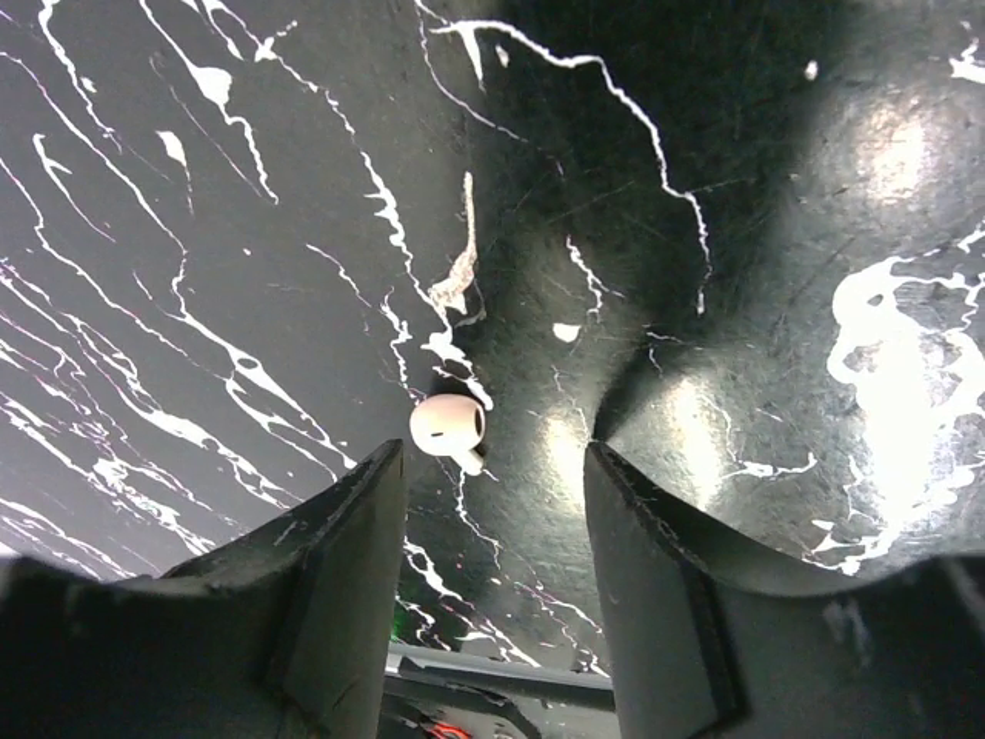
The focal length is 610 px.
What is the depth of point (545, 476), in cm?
16.9
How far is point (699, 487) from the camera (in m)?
0.153
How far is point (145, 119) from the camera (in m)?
0.121
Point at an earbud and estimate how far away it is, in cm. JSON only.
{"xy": [447, 422], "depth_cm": 14.8}
